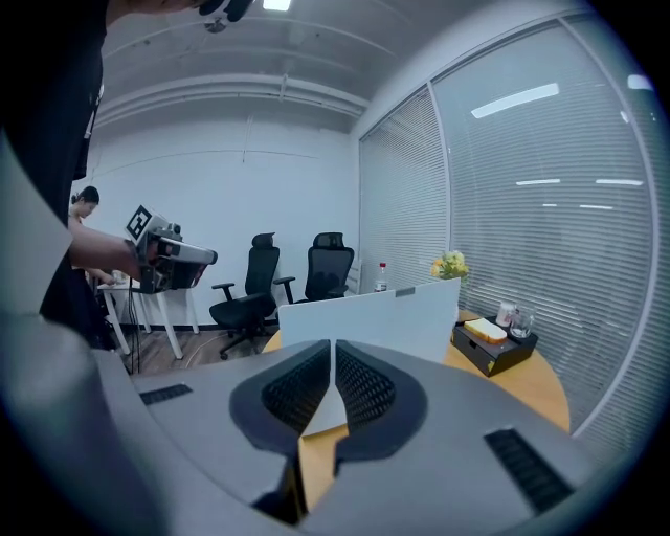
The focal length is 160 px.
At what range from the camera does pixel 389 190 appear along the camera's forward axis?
4.376 feet

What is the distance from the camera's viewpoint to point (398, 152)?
1.171m

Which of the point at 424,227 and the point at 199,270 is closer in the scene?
the point at 199,270

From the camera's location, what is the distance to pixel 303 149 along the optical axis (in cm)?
172.2

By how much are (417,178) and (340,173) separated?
1.189 meters

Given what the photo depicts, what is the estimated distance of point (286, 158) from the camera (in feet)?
5.475

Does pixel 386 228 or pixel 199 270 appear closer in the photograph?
pixel 199 270

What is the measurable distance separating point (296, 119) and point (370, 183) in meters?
1.363

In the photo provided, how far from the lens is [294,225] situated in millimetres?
1811

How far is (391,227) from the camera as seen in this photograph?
136.7 cm

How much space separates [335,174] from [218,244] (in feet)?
5.474

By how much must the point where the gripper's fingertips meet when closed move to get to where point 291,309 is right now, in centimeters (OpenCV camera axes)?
(-3.5, -1.1, 3.1)

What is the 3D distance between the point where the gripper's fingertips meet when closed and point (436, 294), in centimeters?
20.1

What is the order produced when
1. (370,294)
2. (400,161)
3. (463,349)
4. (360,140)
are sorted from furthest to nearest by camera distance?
(360,140), (400,161), (463,349), (370,294)

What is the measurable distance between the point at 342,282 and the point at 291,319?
1.342 m

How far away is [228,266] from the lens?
1590 millimetres

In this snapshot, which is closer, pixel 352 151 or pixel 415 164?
pixel 415 164

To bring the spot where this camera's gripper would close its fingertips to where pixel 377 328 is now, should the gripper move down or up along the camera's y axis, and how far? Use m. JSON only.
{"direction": "down", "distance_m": 0.026}

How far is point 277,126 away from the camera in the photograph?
5.109ft

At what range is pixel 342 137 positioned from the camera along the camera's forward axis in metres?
1.885

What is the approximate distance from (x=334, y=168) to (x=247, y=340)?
2315mm

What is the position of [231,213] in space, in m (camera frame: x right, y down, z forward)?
(-1.176, -0.561, 1.533)

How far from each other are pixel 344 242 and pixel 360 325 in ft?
6.107

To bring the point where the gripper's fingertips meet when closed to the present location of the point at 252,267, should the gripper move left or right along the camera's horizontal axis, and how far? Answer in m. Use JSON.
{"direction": "left", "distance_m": 0.891}

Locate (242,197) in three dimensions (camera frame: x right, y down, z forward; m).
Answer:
(-1.070, -0.744, 1.553)

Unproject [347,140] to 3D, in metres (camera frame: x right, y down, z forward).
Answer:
(0.143, -1.739, 1.911)

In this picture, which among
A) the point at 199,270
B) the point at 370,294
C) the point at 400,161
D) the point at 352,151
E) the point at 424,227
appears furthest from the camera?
the point at 352,151
